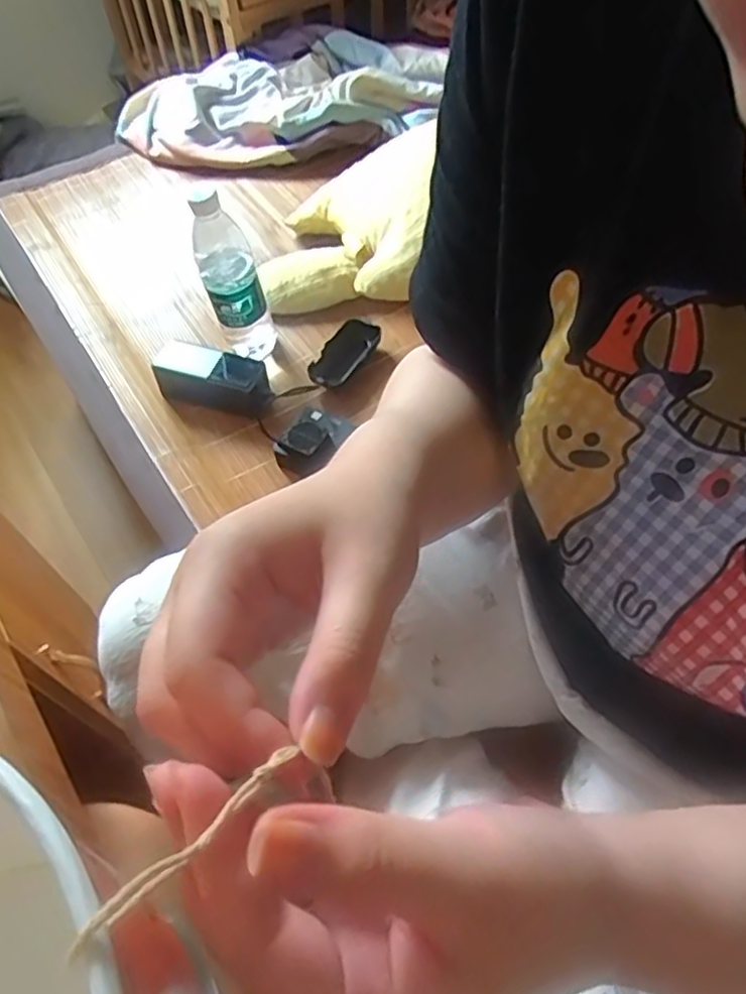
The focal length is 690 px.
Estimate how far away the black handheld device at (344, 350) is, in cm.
85.2
